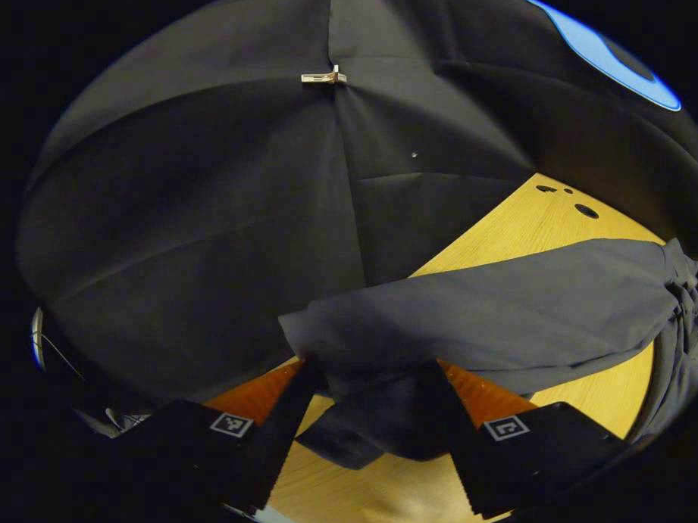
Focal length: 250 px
1. Is the spot at pixel 414,118 further back in the scene than the spot at pixel 336,274?
no
2. what is distance of the spot at pixel 273,250 to the camera
Report lengths in mm. Just the number.
540
3. Which sits further from the lens, the spot at pixel 302,99 or the spot at pixel 259,252?
spot at pixel 259,252
4. Find the depth of the spot at pixel 217,238. Report lengths in mm. Just the number.
464
5. Please tell me the depth of the spot at pixel 556,375 as seen from the camera. Report lengths in mm. Just the number.
112
6. how far is the spot at pixel 414,118 from the spot at pixel 336,274 in real life
Report lengths in mm. Just the number.
473
7. Any idea how far the spot at pixel 273,250 is from the spot at pixel 259,252? Report lengths in mm. Just the number.
34
